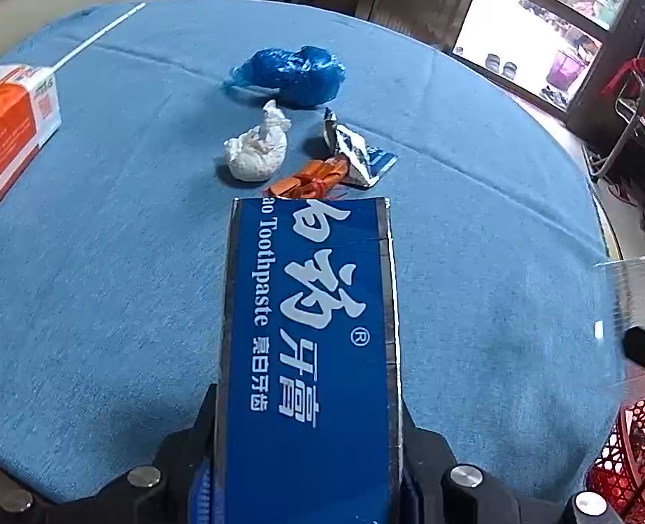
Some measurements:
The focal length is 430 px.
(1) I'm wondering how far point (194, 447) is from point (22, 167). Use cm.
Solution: 34.0 cm
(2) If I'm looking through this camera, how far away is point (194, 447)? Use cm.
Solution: 8.2 cm
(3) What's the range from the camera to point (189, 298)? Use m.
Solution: 0.267 m
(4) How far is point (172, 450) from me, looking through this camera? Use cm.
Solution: 8.2 cm
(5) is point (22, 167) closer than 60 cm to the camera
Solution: Yes
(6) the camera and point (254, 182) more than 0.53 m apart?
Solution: No
